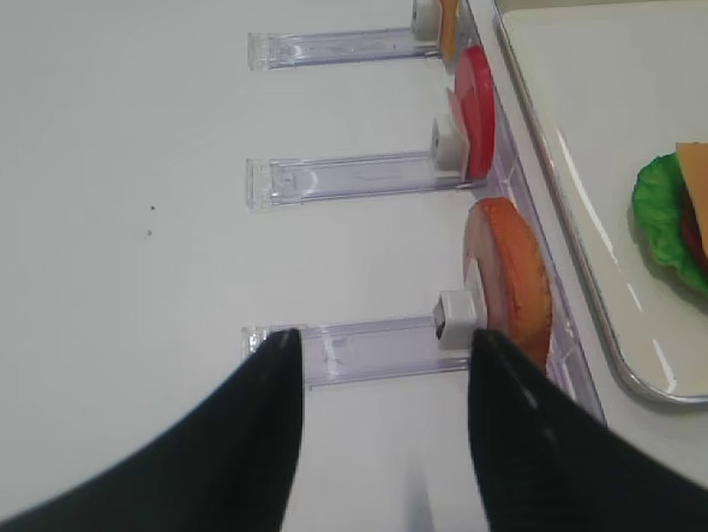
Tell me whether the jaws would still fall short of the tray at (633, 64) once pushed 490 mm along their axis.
no

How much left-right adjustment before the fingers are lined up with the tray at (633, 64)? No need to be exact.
right: 20 cm

